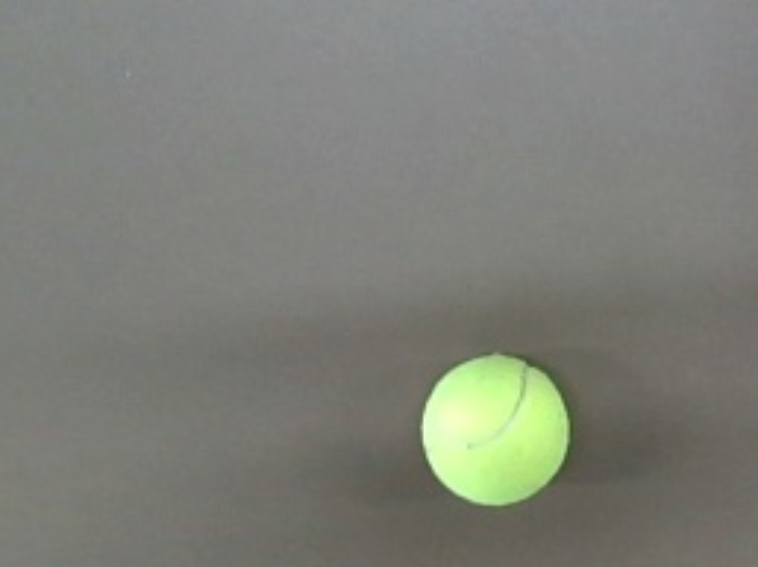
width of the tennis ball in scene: 6.7 centimetres
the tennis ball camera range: 51.2 centimetres
